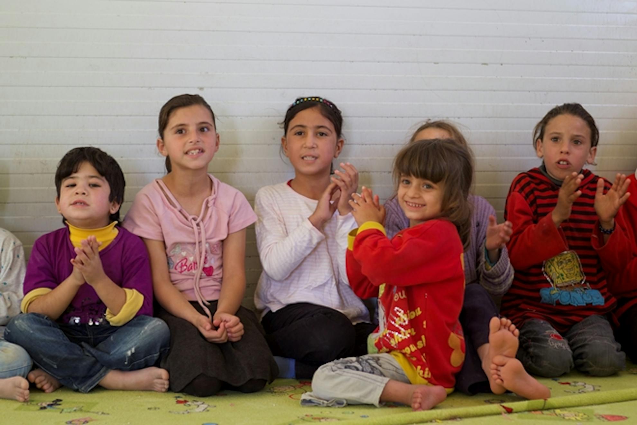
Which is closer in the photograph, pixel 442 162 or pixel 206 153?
pixel 442 162

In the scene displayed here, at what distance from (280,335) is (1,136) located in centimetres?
113

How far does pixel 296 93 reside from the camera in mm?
2412

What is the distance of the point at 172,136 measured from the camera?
2137 mm

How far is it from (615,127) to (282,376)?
1.52 metres

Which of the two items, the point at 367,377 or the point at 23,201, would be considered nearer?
the point at 367,377

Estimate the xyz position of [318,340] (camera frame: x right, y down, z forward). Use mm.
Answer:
(0, 355, 1968)

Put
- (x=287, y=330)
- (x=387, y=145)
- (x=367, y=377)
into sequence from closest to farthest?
(x=367, y=377) < (x=287, y=330) < (x=387, y=145)

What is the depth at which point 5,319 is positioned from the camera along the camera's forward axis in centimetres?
201

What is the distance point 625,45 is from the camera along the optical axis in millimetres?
2572

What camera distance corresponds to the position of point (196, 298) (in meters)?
2.09

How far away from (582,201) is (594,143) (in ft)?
0.63

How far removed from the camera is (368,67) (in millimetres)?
2441

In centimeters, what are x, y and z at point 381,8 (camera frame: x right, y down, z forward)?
(22, -70, 243)

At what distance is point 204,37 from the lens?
2.36 metres

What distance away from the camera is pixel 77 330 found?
1921mm

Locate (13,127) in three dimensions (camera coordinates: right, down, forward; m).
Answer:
(-0.99, -0.28, 2.31)

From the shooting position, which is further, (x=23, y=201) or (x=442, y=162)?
(x=23, y=201)

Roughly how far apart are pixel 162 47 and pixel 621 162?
1678mm

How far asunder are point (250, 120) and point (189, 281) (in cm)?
62

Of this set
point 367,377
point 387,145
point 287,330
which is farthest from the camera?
point 387,145

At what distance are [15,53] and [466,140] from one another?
1526 mm

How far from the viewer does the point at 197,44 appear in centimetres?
236
